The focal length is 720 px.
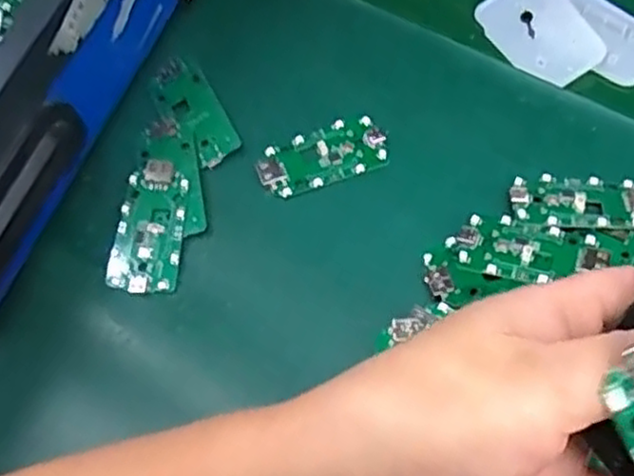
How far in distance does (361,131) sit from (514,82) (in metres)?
0.086

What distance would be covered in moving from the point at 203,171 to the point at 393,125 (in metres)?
0.098

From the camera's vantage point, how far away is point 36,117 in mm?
310

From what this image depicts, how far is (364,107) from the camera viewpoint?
36.7cm

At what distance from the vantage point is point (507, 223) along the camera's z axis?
323 millimetres

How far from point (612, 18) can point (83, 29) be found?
0.272 metres

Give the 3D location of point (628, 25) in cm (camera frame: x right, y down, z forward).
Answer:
(16.9, -11.5, 38.2)

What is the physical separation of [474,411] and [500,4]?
0.959 feet

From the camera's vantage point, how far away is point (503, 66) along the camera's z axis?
1.238ft

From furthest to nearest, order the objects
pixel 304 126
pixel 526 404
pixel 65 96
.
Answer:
pixel 304 126
pixel 65 96
pixel 526 404

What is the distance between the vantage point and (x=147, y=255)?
1.104 feet

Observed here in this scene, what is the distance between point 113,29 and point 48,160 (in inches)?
2.82

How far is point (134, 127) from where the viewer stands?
1.194 feet

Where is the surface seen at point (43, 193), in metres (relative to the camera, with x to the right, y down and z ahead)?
(-0.121, -0.020, 0.323)

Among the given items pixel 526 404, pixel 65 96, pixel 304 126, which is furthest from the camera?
pixel 304 126

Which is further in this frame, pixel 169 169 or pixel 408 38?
pixel 408 38

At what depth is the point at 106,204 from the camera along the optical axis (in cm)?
34.6

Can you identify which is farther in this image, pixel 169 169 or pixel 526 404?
pixel 169 169

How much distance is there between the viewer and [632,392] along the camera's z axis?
165 mm

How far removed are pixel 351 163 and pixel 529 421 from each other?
0.207 metres

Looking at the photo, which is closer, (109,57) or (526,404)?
(526,404)

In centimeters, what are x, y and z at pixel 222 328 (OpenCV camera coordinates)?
(-4.2, 4.1, 32.6)

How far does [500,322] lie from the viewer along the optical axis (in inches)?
7.15
